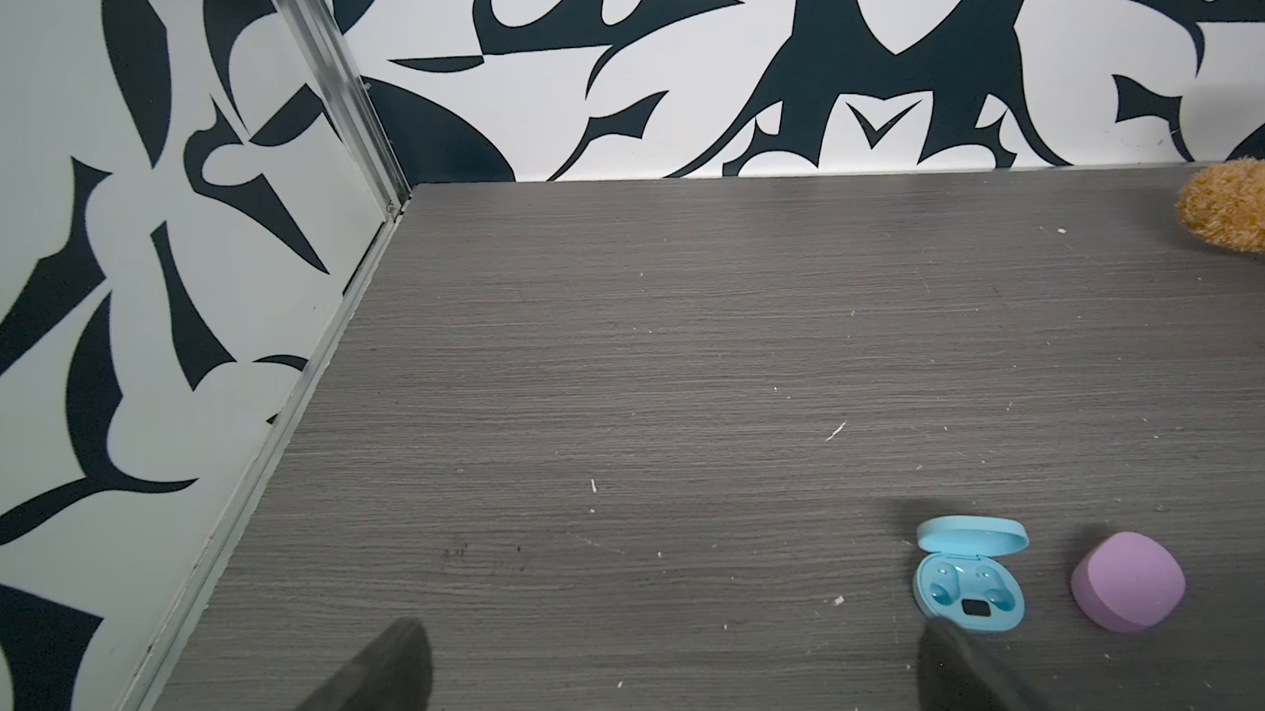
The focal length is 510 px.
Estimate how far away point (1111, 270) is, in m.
0.490
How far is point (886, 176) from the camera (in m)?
0.606
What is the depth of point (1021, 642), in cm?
29.8
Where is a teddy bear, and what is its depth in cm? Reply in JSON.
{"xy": [1253, 205], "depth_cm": 45.4}
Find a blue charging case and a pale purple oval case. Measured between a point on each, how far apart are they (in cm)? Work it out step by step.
Blue charging case: pixel (967, 587), depth ≈ 29.8 cm
Pale purple oval case: pixel (1127, 581), depth ≈ 29.2 cm
Offset across the image ≈ 8.9 cm
Depth offset = 29.8 - 29.2 = 0.6 cm
Straight-line distance = sqrt(offset across the image^2 + depth offset^2) = sqrt(8.9^2 + 0.6^2) = 8.9 cm
